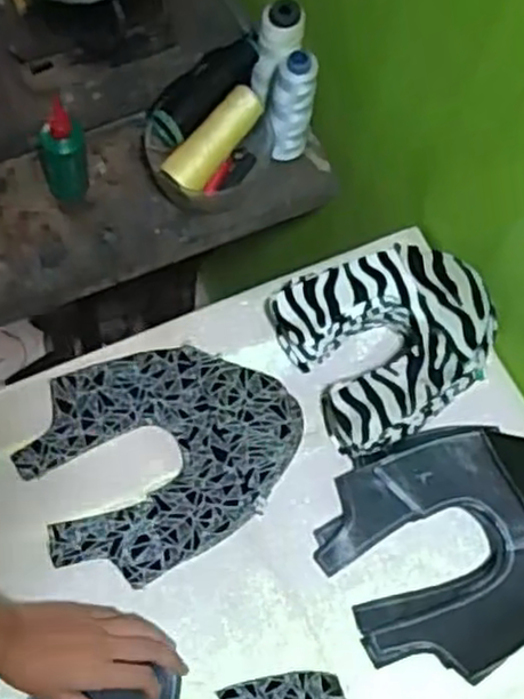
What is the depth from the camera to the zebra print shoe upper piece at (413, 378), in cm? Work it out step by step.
Edges: (299, 371), (479, 273)
Physical span parallel to the image plane ≈ 18.2 cm
Span in the image = √((479 - 299)² + (371 - 273)²) = 205 px
Focal length ≈ 800 px
Depth = focal length × physical span / span in the image = 800 × 18.2 / 205 = 71.0 cm
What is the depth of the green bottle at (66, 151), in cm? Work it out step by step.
Edges: (54, 98), (74, 205)
Physical span parallel to the image plane ≈ 10.6 cm
Span in the image = √((74 - 54)² + (205 - 98)²) = 109 px
Depth = focal length × physical span / span in the image = 800 × 10.6 / 109 = 77.8 cm
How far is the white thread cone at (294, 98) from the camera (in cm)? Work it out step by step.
Edges: (298, 49), (282, 162)
Physical span parallel to the image plane ≈ 11.1 cm
Span in the image = √((298 - 282)² + (162 - 49)²) = 114 px
Depth = focal length × physical span / span in the image = 800 × 11.1 / 114 = 77.9 cm
